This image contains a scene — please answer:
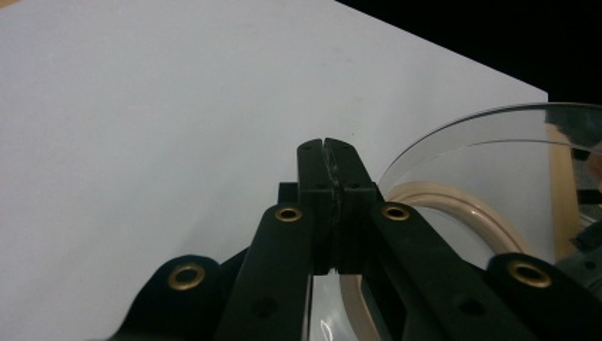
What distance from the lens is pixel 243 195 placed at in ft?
0.709

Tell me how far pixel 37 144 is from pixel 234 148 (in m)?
0.129

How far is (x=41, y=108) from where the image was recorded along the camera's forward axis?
0.219 m

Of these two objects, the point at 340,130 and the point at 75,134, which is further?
the point at 340,130

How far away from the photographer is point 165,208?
19.9 centimetres

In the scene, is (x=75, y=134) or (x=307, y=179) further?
(x=75, y=134)

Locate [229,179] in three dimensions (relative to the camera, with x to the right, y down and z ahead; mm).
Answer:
(-51, 6, 220)

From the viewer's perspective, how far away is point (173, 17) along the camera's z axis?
1.008ft

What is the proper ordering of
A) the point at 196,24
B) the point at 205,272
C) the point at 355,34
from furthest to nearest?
the point at 355,34, the point at 196,24, the point at 205,272

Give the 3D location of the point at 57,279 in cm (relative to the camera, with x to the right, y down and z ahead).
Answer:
(-13.1, 5.8, 16.5)

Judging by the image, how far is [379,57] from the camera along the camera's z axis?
34.2cm

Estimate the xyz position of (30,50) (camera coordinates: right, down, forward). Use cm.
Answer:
(-21.8, -9.7, 24.6)

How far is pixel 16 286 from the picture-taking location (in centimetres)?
15.9

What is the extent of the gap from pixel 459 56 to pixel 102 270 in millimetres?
415

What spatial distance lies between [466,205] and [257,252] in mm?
106

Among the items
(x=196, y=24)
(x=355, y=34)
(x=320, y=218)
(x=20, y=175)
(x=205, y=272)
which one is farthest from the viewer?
(x=355, y=34)

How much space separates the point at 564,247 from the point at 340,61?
0.259 m

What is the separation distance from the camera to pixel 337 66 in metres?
0.319

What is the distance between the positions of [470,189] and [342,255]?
0.728 feet

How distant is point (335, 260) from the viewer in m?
0.088

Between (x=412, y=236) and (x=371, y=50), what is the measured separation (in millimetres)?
321

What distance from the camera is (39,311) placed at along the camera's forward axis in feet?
0.511

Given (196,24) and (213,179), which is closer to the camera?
(213,179)
